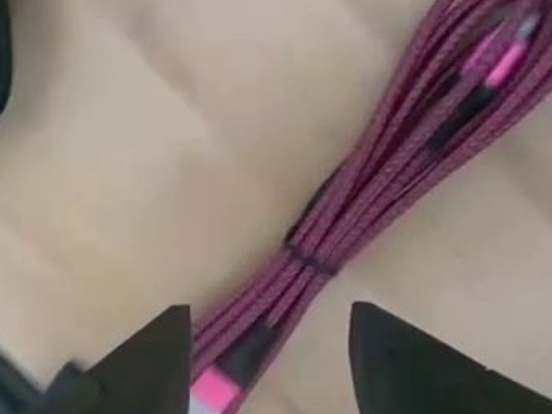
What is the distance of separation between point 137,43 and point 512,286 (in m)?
0.12

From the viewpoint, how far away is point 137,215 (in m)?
0.16

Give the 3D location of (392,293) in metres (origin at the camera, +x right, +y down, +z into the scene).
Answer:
(0.033, 0.025, 0.156)

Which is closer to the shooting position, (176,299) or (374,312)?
(374,312)

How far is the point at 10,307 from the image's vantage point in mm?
166

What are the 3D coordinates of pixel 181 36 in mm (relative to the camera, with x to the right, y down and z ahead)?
(-26, -47, 145)

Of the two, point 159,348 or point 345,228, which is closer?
point 159,348

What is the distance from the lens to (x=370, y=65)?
14.4 centimetres

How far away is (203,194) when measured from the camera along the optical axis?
0.15m

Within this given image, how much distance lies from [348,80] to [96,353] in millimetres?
115

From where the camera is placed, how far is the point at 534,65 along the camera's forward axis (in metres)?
0.13

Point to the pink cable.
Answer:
[392, 207]

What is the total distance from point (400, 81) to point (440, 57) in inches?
0.43

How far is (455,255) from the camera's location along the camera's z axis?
0.15m

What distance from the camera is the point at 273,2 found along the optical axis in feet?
0.47

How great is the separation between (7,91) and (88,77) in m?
0.02

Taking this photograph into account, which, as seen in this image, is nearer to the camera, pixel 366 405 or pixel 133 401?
pixel 133 401

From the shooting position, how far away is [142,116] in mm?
150
